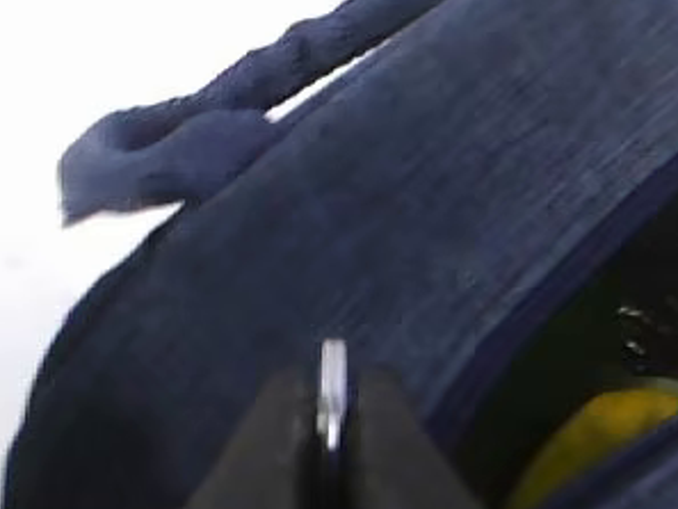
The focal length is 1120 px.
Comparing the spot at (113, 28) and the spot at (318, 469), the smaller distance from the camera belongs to the spot at (318, 469).
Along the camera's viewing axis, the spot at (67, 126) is 0.48m out.
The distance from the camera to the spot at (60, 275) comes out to 0.41m.
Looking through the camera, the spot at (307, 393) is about 0.11m away.
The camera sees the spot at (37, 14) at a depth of 0.54m.
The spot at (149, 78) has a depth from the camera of 0.50m.
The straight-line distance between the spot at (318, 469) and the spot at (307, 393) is 0.01m.
